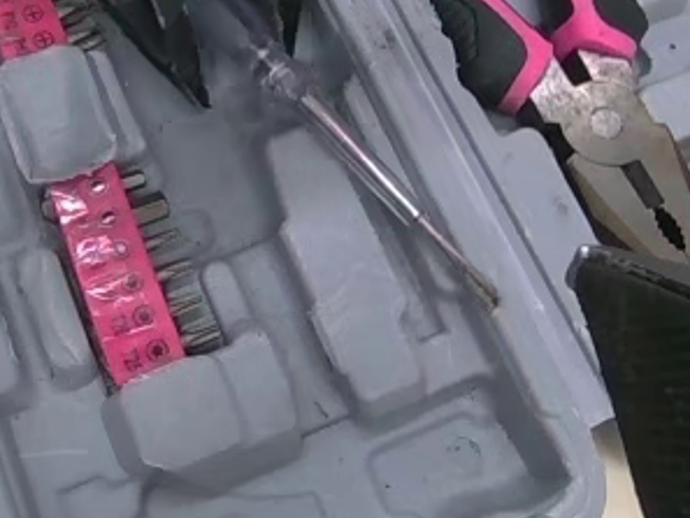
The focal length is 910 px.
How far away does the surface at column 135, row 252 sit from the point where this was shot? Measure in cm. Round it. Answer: roughly 19 centimeters
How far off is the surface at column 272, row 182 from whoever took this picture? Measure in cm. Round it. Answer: roughly 20 centimeters
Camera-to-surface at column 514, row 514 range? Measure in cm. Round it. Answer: roughly 19 centimeters
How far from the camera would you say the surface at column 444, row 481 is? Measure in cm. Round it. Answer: roughly 20 centimeters
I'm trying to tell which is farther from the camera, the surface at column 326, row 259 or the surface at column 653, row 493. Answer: the surface at column 326, row 259
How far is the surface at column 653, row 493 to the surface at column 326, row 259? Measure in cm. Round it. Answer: roughly 11 centimeters
